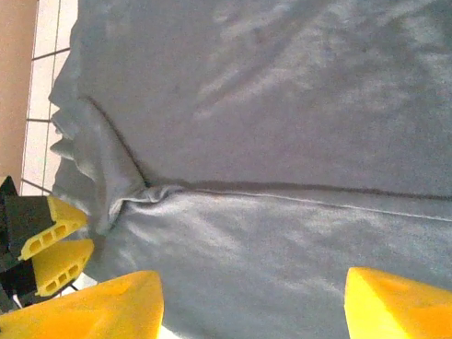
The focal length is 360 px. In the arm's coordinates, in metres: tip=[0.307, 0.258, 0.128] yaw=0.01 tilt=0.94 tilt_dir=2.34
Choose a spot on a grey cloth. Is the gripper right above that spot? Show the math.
Grey cloth: pixel (295, 106)
Spot straight below the gripper: (415, 249)
Offset right in the image ≈ -0.062 m
Offset up in the image ≈ 0.084 m
Image right, in the arm's axes = (cos(yaw), sin(yaw)) = (cos(0.01), sin(0.01)) = (1.000, 0.010)
Image up, in the arm's axes = (-sin(yaw), cos(yaw)) = (-0.010, 1.000)
Move = offset right × image right + offset up × image up = -0.062 × (1.000, 0.010) + 0.084 × (-0.010, 1.000) = (-0.063, 0.083) m
New position = tip + move = (0.307, 0.258) + (-0.063, 0.083) = (0.244, 0.341) m
Length of the move = √((-0.063)² + 0.083²) = 0.104 m
Lined up (within 0.02 m)? 0.104 ≥ 0.02, so no
